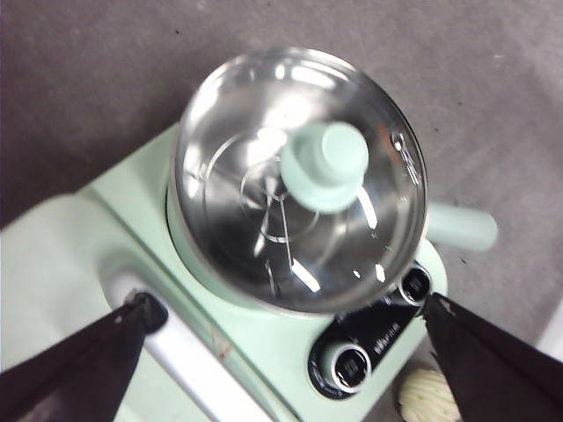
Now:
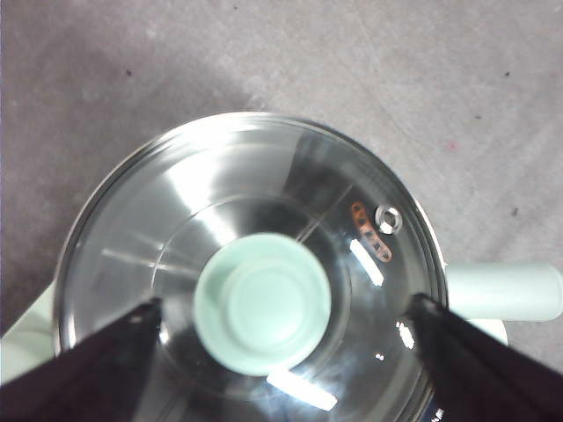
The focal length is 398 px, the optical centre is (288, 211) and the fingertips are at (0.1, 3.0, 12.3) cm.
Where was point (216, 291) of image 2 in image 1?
[300, 146]
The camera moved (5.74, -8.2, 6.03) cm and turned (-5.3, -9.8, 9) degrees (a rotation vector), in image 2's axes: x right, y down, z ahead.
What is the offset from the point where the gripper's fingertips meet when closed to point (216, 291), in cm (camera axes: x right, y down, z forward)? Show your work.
In image 1: (300, 146)
Lens distortion: small
With the camera's turn undone = (300, 146) rotated by (5.3, 9.8, -9) degrees = (356, 99)
Parallax in y = 99 − 291 = -192 px
Pixels from centre = 99 − 211 = -112 px
Depth = (focal length × move down − pixels from centre × move ahead) ÷ parallax = (398 × (-8.2) − (-112) × 6.03) ÷ (-192) = (-3263.6 − (-675.36)) ÷ (-192) = -2588.24 ÷ (-192) = 13.5 cm
Right of the camera = (x − centre x) × depth ÷ focal length = (216 − 288) × 13.5 ÷ 398 = -2.4 cm
Down from the camera = (y − centre y) × depth ÷ focal length = (291 − 211) × 13.5 ÷ 398 = 2.7 cm
From the fingertips = (right, down, depth) − fingertips = (-2.4, 2.7, 13.5) − (0.1, 3.0, 12.3) = (-2.5, -0.3, 1.2) cm
Between the fingers? maybe
